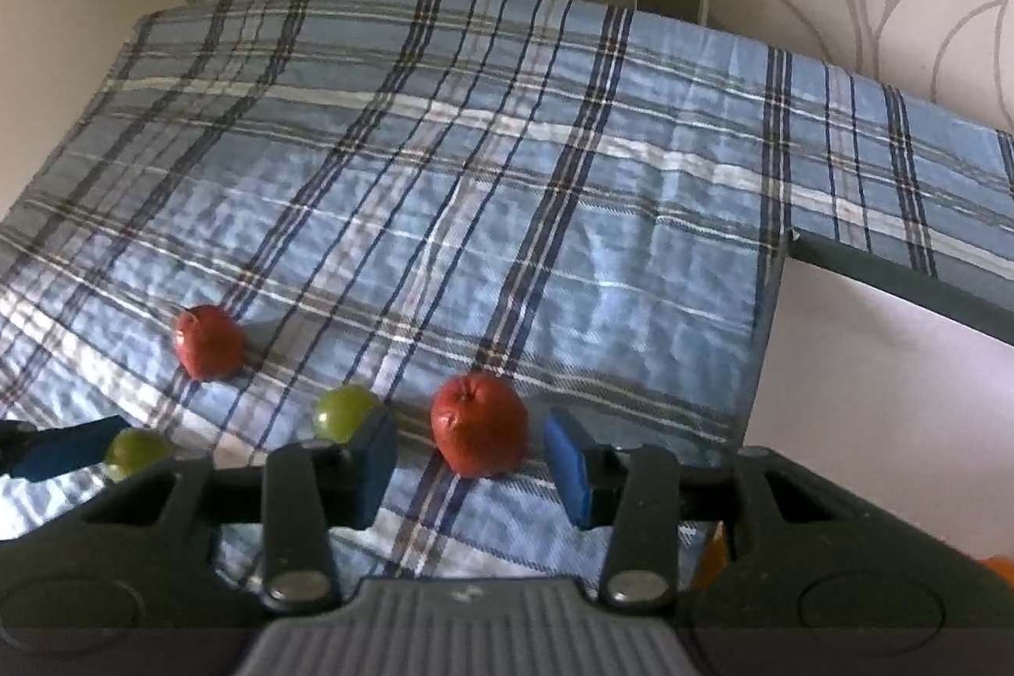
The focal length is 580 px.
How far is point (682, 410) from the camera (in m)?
0.198
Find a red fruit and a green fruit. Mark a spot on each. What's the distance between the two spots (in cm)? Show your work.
Red fruit: at (476, 410), depth: about 17.8 cm
Green fruit: at (136, 448), depth: about 18.7 cm
Difference across the image: about 13.2 cm
Depth difference = 18.7 - 17.8 = 0.9 cm
Total distance = sqrt(difference across the image^2 + depth difference^2) = sqrt(13.2^2 + 0.9^2) = 13.2 cm
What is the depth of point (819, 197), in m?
0.258
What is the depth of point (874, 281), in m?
0.187
